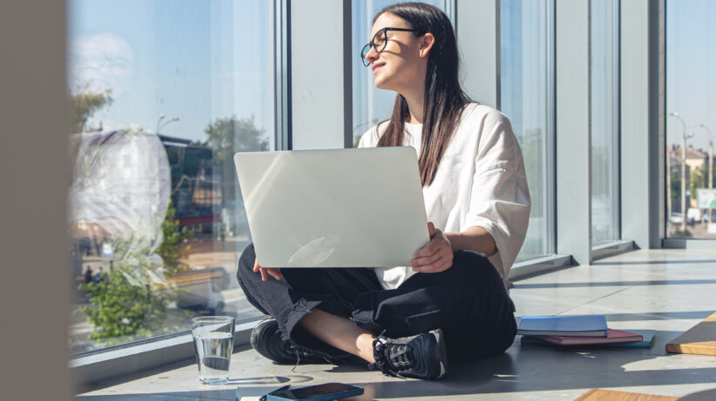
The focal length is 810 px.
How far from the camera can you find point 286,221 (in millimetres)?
1714

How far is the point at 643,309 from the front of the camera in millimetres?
2866

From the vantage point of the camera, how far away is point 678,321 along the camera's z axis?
8.39ft

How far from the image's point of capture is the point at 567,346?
209 centimetres

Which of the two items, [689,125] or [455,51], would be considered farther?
[689,125]

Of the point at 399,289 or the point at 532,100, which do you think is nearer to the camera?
the point at 399,289

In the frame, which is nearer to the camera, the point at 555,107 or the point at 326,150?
the point at 326,150

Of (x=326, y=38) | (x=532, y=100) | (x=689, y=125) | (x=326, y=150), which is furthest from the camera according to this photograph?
(x=689, y=125)

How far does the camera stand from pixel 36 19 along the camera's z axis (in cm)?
48

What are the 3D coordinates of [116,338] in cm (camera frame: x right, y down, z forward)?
(-61, 35, 206)

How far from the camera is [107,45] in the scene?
6.60ft

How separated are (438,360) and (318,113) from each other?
44.5 inches

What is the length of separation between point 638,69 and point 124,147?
4973 millimetres

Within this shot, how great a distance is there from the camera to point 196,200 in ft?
7.54

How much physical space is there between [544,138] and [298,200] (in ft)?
11.6

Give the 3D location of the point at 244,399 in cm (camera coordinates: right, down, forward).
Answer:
(-22, 39, 157)

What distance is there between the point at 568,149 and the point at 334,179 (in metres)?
3.62

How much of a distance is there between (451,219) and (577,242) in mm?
3180

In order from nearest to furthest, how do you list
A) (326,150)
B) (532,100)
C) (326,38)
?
(326,150)
(326,38)
(532,100)

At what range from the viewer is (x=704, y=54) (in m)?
6.04

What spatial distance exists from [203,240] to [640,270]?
2.96m

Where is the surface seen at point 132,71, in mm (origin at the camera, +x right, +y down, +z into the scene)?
(-581, -332, 2081)

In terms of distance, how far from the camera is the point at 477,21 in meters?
3.87
